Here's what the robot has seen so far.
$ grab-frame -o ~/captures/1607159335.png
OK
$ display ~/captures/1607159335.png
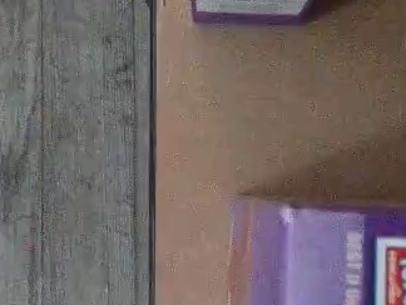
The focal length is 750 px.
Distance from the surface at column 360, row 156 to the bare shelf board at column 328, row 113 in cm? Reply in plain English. Somewhere around 2.3 centimetres.
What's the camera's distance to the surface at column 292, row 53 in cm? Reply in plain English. I'd estimate 32.5 centimetres.
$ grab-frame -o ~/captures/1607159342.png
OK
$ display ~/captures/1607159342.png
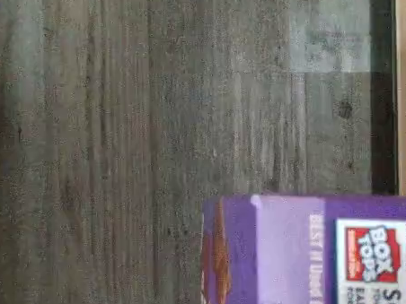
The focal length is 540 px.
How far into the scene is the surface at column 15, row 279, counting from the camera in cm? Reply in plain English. Looks like 51.2 centimetres.
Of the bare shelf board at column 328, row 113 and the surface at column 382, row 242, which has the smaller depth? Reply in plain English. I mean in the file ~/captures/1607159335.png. The surface at column 382, row 242 sits closer.
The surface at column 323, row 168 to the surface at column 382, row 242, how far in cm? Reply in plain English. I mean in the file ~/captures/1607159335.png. 20.6 centimetres or so.
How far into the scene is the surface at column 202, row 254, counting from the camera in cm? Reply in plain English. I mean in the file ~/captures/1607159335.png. I'd estimate 32.2 centimetres.
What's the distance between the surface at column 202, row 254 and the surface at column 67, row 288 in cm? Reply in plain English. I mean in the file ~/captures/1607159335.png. 10.1 centimetres or so.
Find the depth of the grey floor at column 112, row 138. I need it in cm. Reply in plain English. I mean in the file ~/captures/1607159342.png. Maybe 53.2 centimetres.
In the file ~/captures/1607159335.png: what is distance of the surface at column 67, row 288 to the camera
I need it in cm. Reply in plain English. Maybe 39.1 centimetres.
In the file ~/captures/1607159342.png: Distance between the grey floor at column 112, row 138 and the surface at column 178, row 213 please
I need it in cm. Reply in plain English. Looks like 9.8 centimetres.
